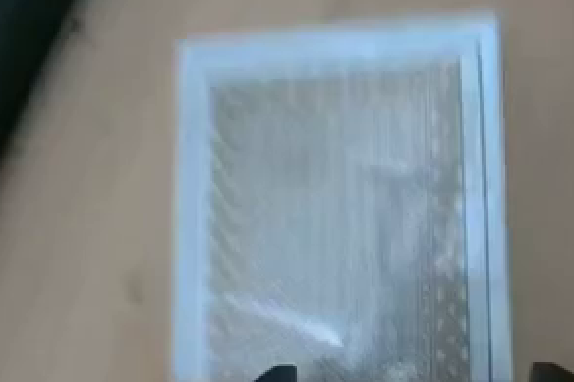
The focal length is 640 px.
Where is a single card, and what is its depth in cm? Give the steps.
Location: (341, 251)
Endpoints: (173, 268), (507, 255)
Span in the image = √((507 - 173)² + (268 - 255)²) = 334 px
Physical span ≈ 7.3 cm
Depth = focal length · physical span / span in the image = 640 · 7.3 / 334 = 14.0 cm
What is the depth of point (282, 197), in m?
0.138
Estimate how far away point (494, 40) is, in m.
0.136
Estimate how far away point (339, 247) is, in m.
0.133
